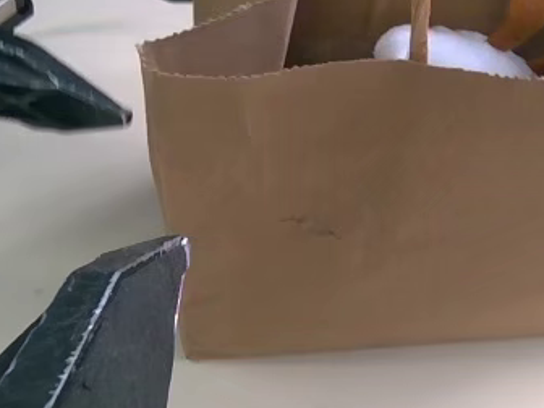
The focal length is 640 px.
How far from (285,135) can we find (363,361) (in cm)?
10.8

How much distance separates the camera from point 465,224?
193mm

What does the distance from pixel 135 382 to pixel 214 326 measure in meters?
0.143

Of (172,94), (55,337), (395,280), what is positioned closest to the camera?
(55,337)

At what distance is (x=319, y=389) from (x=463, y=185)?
0.310ft

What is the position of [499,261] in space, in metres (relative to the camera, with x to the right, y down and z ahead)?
(0.075, 0.019, 0.206)

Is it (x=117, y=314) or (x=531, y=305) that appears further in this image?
(x=531, y=305)

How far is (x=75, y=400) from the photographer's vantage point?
0.065 metres

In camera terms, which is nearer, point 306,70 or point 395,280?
point 306,70

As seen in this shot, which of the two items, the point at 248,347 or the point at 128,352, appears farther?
the point at 248,347

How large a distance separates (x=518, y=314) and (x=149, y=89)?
15.8cm

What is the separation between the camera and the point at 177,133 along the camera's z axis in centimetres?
16.2

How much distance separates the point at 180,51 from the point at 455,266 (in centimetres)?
11.2

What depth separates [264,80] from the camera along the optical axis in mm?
154

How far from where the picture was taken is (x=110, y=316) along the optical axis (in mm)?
74

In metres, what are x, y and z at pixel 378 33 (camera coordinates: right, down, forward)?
(0.040, -0.064, 0.236)

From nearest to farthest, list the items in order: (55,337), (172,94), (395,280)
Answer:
(55,337), (172,94), (395,280)

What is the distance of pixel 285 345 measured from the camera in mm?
233

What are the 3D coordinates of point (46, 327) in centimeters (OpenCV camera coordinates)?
(-2.4, 1.3, 7.1)

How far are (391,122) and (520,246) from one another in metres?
0.071

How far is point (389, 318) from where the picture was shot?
22.6 centimetres

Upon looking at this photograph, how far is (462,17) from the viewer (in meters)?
0.236

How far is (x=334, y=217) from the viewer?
18.9 cm
